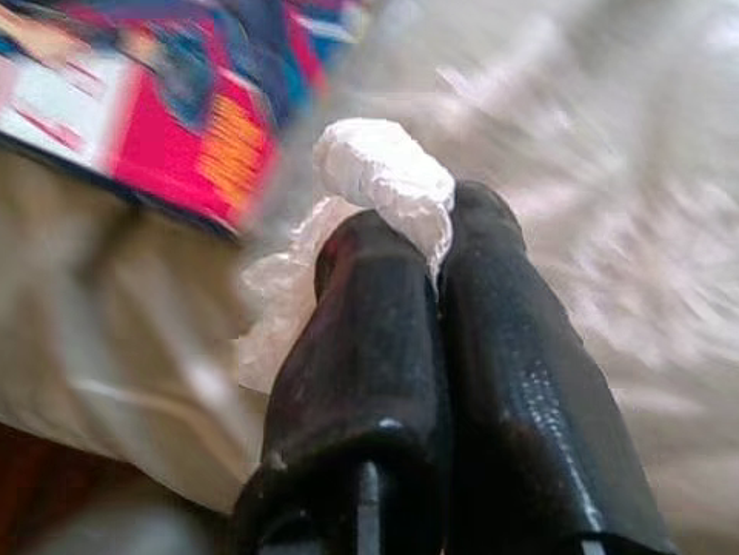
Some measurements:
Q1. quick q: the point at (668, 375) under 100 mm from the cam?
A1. No

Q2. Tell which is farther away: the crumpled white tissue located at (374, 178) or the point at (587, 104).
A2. The point at (587, 104)

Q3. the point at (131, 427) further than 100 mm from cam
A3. Yes

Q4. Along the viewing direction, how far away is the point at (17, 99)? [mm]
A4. 213 mm

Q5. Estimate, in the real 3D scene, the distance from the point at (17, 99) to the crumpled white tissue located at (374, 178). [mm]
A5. 177 mm

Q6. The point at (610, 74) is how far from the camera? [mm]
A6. 207 mm

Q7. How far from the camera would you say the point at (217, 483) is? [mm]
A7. 210 mm

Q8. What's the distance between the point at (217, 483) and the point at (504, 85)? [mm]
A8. 165 mm

